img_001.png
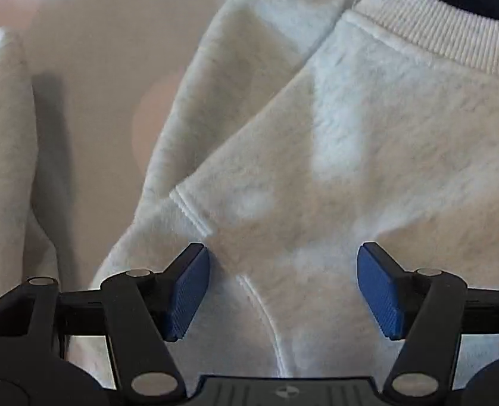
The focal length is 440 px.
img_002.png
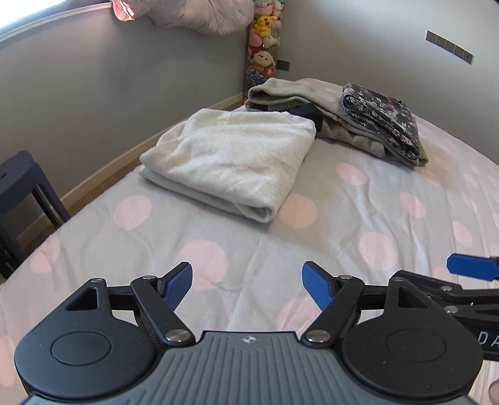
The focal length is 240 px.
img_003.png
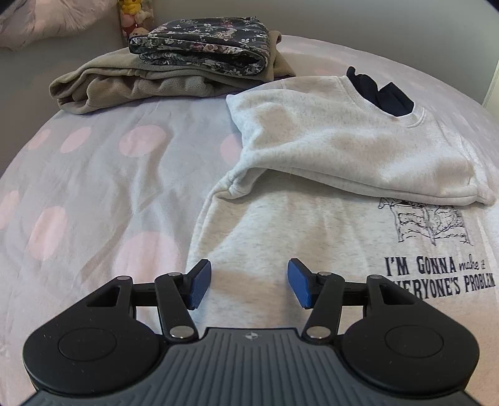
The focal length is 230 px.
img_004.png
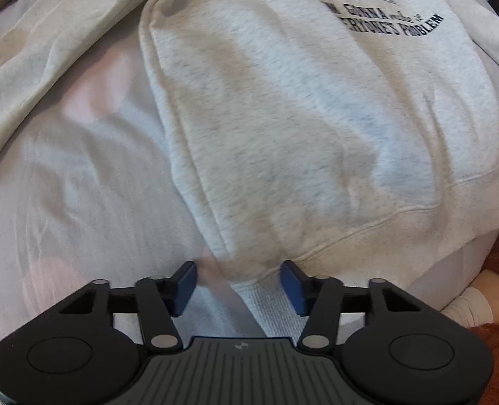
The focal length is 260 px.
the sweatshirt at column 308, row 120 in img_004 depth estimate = 15.9 cm.
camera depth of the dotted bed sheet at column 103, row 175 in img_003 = 24.4 cm.
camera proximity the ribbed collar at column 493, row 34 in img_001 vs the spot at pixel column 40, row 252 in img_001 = The ribbed collar at column 493, row 34 in img_001.
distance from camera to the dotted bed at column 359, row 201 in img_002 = 39.6 cm.
